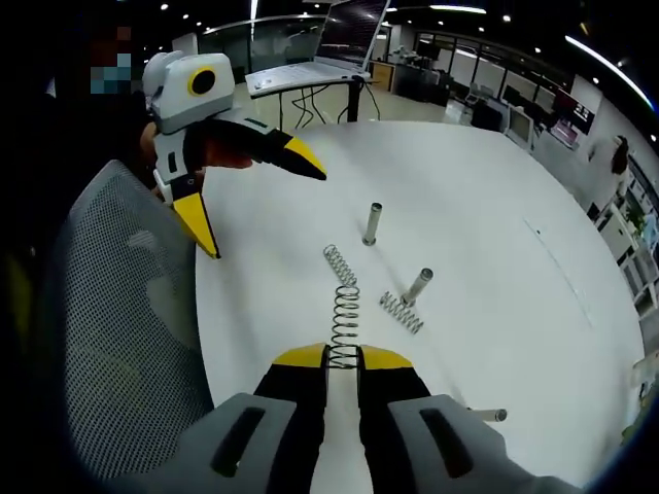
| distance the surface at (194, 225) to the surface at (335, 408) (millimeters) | 186 |
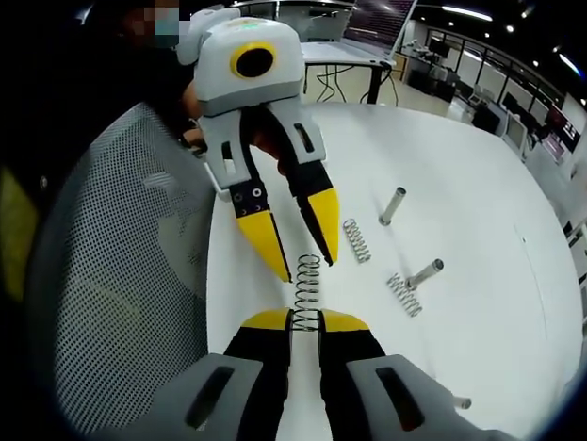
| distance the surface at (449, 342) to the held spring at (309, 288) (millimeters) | 182 |
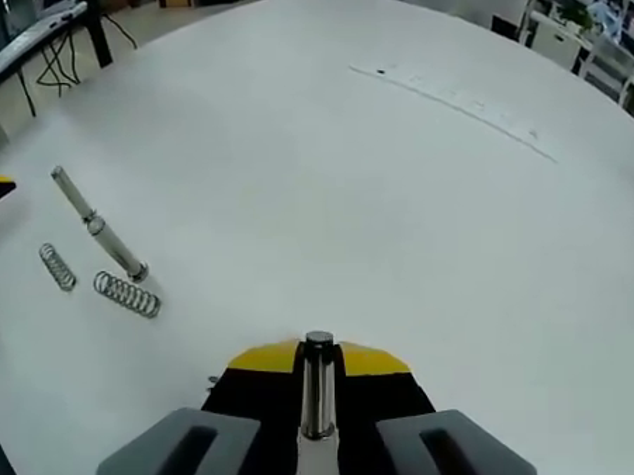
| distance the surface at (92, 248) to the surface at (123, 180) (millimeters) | 74 |
